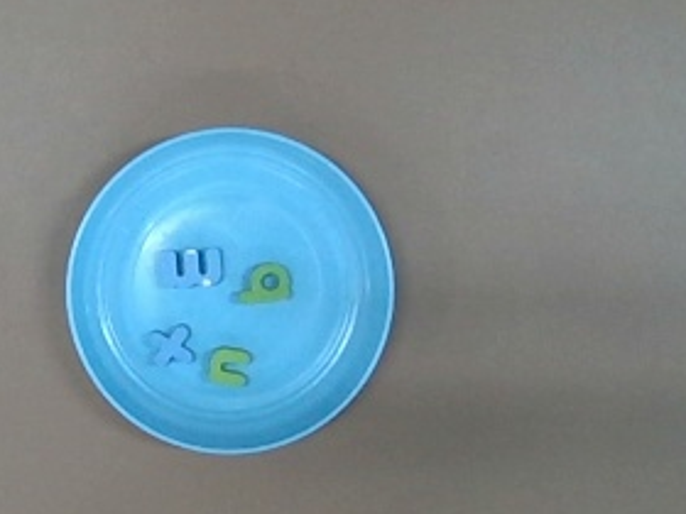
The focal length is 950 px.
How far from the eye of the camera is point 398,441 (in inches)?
24.68

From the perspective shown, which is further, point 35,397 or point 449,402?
point 449,402

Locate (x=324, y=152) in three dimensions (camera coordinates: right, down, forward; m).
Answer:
(-0.013, -0.066, 0.609)

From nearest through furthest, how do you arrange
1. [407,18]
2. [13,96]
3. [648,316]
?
[13,96] → [407,18] → [648,316]

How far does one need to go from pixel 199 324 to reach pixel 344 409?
0.359 feet

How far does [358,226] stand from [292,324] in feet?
0.244

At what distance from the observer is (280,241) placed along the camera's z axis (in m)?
0.600

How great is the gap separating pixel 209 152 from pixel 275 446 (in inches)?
7.27

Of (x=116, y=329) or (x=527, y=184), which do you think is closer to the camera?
(x=116, y=329)

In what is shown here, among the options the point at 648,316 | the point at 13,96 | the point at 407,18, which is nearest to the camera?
the point at 13,96

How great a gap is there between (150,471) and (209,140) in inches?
8.42

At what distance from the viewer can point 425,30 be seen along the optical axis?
2.022ft

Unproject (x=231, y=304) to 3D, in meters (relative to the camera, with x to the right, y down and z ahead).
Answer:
(-0.071, 0.030, 0.595)

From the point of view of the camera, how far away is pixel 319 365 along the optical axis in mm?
604

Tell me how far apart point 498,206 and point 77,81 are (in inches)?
11.00

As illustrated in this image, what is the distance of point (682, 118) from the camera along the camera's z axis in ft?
2.138

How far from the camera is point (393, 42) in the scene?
0.613m

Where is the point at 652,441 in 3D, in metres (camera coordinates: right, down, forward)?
(0.200, 0.121, 0.660)

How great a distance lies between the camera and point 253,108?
598mm

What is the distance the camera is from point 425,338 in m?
0.626

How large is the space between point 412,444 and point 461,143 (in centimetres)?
19.6

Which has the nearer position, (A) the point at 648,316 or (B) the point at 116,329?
(B) the point at 116,329

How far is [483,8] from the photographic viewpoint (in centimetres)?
62.3
